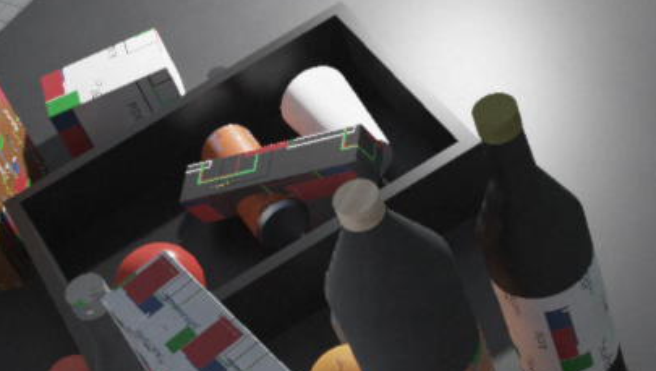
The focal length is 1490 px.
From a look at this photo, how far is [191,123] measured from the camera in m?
1.438

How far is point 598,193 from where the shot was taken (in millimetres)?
1296

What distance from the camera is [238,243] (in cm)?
137.7

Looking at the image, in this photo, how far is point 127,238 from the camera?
1.425 m

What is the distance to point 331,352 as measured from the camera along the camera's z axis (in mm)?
1182

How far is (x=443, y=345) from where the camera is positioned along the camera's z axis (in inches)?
38.92

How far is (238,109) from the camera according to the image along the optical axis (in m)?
1.455

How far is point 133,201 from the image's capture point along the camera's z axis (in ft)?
4.782

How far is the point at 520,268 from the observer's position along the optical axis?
1.025 meters
